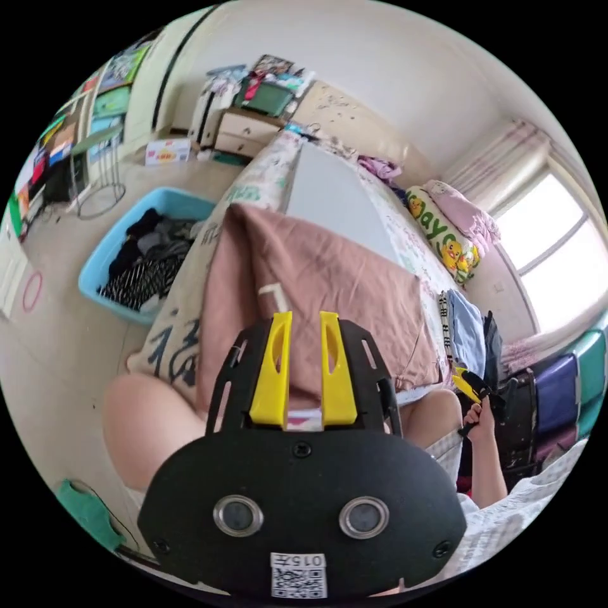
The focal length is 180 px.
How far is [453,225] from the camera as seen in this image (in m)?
1.041

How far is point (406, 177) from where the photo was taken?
65.38 inches

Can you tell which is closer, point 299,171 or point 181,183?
point 299,171

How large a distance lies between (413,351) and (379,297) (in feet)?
0.518

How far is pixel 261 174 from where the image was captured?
0.511m

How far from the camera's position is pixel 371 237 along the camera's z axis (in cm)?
58.7

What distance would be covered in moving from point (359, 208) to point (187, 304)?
746mm

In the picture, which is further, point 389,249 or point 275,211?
point 389,249

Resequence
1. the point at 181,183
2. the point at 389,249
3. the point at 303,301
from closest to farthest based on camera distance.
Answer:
the point at 303,301 → the point at 389,249 → the point at 181,183

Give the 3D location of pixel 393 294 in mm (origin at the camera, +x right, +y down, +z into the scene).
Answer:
(221, -38, 415)

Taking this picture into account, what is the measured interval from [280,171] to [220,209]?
14.68 inches

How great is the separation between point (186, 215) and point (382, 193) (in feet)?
4.599

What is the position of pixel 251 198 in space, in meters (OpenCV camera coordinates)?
(-0.146, -0.298, 0.409)

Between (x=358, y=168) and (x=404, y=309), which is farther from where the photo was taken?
(x=358, y=168)

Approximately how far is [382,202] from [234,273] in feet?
3.899

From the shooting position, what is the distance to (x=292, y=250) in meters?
0.325

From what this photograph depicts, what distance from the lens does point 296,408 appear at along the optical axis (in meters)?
0.234

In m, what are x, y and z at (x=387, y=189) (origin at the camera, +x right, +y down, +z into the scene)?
(0.804, -1.183, 1.407)

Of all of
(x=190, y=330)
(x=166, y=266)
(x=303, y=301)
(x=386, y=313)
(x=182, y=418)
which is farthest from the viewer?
(x=166, y=266)

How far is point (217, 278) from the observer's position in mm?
248

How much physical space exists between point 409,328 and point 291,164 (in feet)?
2.664

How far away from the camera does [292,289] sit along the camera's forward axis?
0.287 meters

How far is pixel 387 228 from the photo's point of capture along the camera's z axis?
76.3 cm
